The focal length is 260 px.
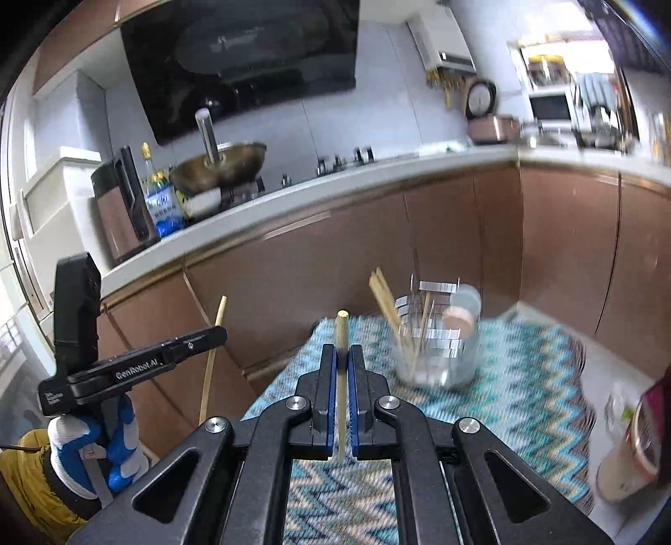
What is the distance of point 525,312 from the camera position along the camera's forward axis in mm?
1020

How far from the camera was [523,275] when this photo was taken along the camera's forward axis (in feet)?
3.171

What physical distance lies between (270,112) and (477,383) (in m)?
1.177

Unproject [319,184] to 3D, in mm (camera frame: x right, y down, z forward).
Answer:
(-49, -223, 539)

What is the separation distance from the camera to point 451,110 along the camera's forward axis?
116.7 cm

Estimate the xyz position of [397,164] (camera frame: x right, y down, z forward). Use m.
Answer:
(0.141, -0.302, 0.587)

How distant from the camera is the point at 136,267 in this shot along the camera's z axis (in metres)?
0.440

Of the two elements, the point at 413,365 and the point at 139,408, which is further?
the point at 139,408

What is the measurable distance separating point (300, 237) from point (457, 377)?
430 millimetres

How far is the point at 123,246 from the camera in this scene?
455mm

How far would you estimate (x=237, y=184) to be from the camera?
694 millimetres

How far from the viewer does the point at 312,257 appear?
600mm

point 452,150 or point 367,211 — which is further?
point 452,150

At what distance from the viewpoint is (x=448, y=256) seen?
0.762m

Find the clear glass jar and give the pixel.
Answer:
(436, 356)

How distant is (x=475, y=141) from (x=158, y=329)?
5.373 feet

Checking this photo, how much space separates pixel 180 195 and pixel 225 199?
0.223 metres

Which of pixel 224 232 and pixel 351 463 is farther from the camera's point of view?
pixel 224 232
